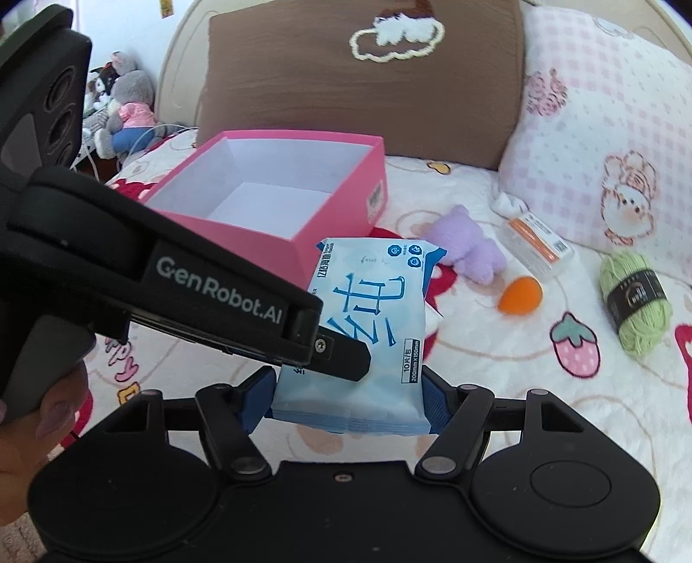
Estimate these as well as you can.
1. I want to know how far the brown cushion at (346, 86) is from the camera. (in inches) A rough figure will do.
approx. 15in
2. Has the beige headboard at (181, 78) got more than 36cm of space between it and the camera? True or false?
true
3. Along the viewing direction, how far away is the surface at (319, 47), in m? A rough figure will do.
approx. 0.36m
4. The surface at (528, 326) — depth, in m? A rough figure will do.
approx. 0.27m
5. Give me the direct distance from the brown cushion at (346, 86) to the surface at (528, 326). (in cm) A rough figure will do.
approx. 38cm
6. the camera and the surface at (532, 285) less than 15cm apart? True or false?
false
